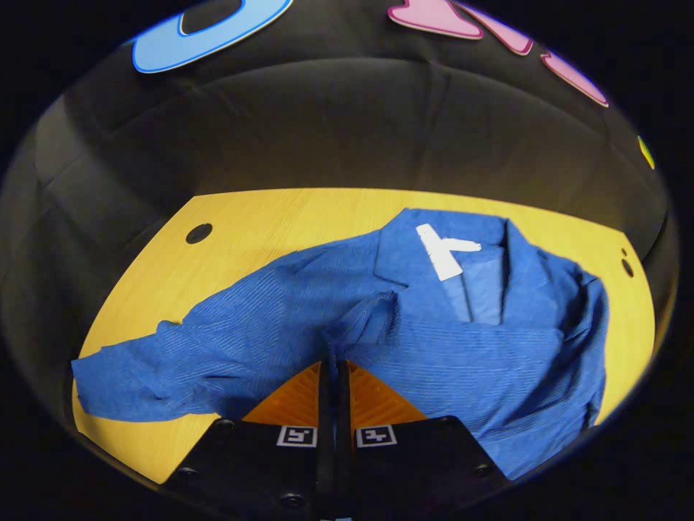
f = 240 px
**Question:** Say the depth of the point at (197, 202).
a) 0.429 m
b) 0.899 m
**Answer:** a

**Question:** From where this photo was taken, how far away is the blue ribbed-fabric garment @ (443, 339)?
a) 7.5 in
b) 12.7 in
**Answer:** a

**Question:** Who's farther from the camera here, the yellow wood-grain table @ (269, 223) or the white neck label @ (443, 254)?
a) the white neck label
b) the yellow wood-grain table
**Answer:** b

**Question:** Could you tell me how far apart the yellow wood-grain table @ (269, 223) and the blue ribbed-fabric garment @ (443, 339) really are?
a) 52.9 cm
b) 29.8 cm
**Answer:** b

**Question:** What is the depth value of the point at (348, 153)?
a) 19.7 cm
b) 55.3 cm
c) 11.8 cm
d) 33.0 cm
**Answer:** d

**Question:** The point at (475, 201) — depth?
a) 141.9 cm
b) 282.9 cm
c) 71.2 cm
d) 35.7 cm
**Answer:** d

